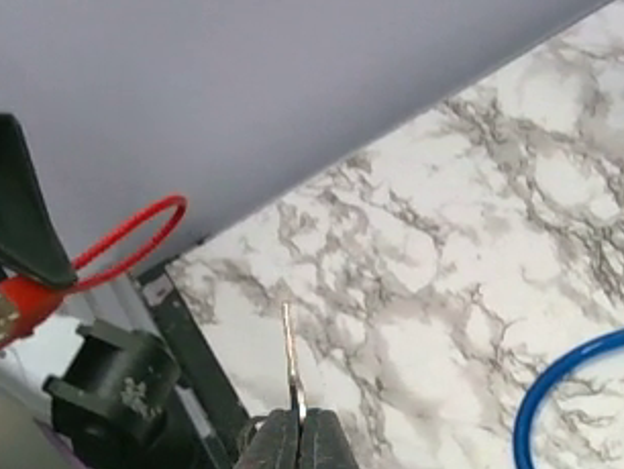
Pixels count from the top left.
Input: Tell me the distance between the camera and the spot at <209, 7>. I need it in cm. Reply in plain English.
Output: The camera's distance to the spot at <209, 7> comes out to 77.2cm.
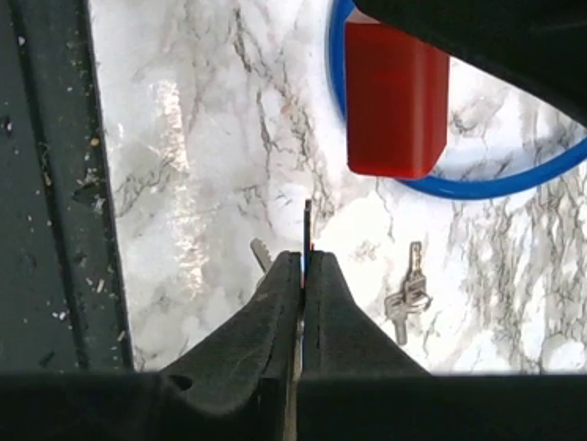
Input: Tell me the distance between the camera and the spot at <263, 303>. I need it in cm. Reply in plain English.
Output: The camera's distance to the spot at <263, 303> comes out to 10.8cm.
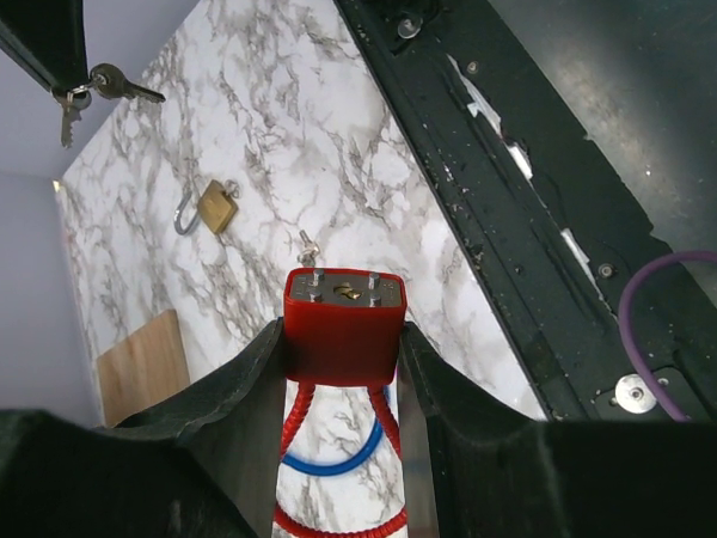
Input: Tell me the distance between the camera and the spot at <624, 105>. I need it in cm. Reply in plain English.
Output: The camera's distance to the spot at <624, 105> comes out to 39.2cm.
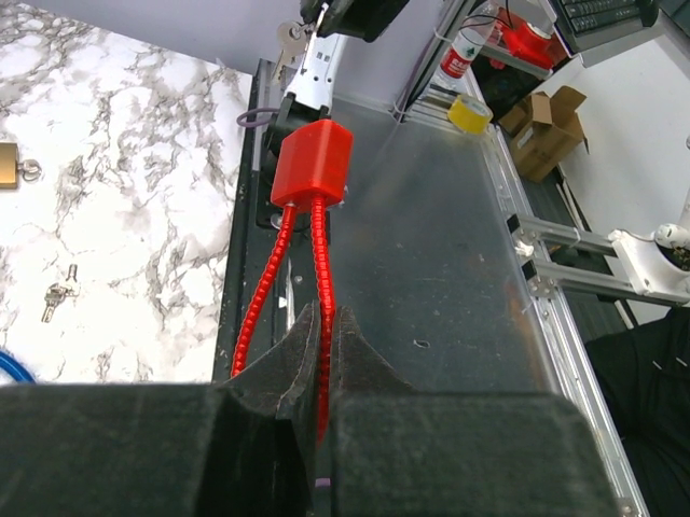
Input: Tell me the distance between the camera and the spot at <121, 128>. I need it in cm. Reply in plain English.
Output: The camera's distance to the spot at <121, 128> comes out to 61.1cm.
